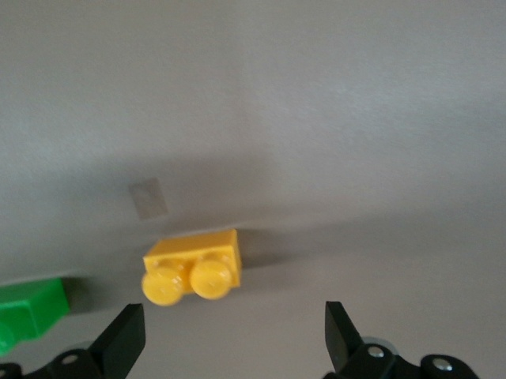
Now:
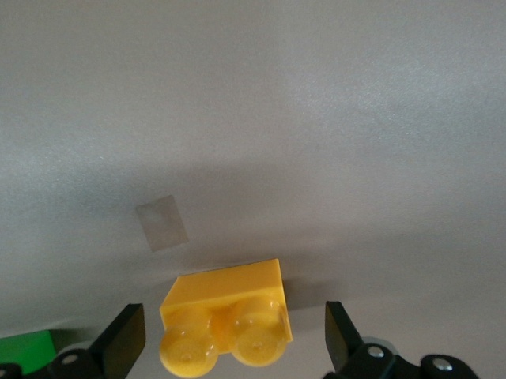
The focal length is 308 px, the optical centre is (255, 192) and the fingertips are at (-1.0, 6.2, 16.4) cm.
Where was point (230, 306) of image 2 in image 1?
[194, 258]
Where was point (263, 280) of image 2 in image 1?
[221, 242]
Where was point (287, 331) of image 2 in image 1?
[234, 277]
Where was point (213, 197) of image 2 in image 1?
[188, 180]
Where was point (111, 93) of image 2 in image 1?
[111, 98]
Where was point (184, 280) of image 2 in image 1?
[164, 241]
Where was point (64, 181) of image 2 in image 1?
[74, 164]
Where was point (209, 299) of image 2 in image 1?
[180, 253]
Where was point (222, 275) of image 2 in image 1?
[192, 238]
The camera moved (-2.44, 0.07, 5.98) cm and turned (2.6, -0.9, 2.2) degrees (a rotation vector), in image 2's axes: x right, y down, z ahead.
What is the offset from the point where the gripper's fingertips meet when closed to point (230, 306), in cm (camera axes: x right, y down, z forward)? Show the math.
In image 1: (194, 258)
Lens distortion: small
Corrected for the turn = (194, 258) rotated by (-2.6, 0.9, -2.2) degrees = (201, 275)
Parallax in y = 275 - 306 = -31 px
Pixels from centre = 275 - 192 = 83 px
Depth = (focal length * move down - pixels from centre * move ahead) / parallax = (308 * 0.07 - 83 * 5.98) / (-31) = (21.56 - 496.34) / (-31) = -474.78 / (-31) = 15.3 cm
Right of the camera = (x - centre x) * depth / focal length = (230 - 255) * 15.3 / 308 = -1.2 cm
Down from the camera = (y - centre y) * depth / focal length = (306 - 192) * 15.3 / 308 = 5.7 cm
Offset = (right, down, depth) - fingertips = (-1.2, 5.7, 15.3) - (-1.0, 6.2, 16.4) = (-0.2, -0.5, -1.1) cm
Between the fingers? yes
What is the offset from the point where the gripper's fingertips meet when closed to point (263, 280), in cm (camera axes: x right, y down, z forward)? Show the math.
In image 1: (221, 242)
Lens distortion: small
Corrected for the turn = (221, 242) rotated by (-2.6, 0.9, -2.2) degrees = (228, 258)
Parallax in x = 228 - 263 = -35 px
Pixels from centre = 228 - 255 = -27 px
Depth = (focal length * move right - pixels from centre * move ahead) / parallax = (308 * (-2.44) - (-27) * 5.98) / (-35) = (-751.52 - (-161.46)) / (-35) = -590.06 / (-35) = 16.9 cm
Right of the camera = (x - centre x) * depth / focal length = (263 - 255) * 16.9 / 308 = 0.4 cm
Down from the camera = (y - centre y) * depth / focal length = (280 - 192) * 16.9 / 308 = 4.8 cm
Offset = (right, down, depth) - fingertips = (0.4, 4.8, 16.9) - (-1.0, 6.2, 16.4) = (1.4, -1.4, 0.5) cm
Between the fingers? maybe
